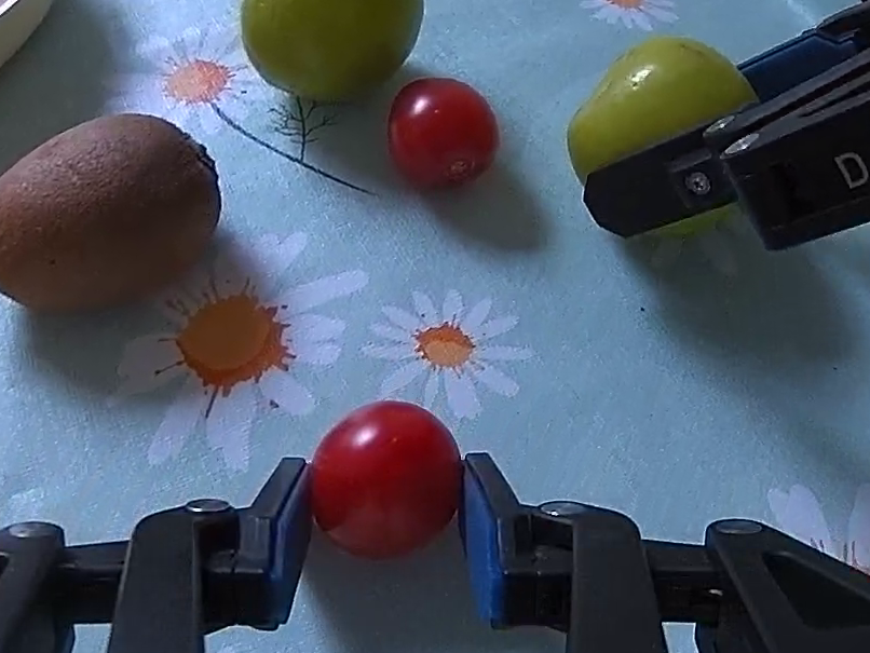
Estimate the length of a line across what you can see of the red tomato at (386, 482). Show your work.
True size: about 2.9 cm
Edges: (386, 400), (386, 558)
Apparent size = 558 - 400 = 158 px
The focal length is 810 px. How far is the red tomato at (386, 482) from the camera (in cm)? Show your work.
Depth = focal length * true size / apparent size = 810 * 2.9 / 158 = 14.9 cm
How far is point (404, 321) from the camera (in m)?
0.196
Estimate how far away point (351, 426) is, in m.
0.143
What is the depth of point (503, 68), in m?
0.255
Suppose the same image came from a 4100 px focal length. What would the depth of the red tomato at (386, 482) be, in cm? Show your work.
Depth = focal length * true size / apparent size = 4100 * 2.9 / 158 = 75.3 cm
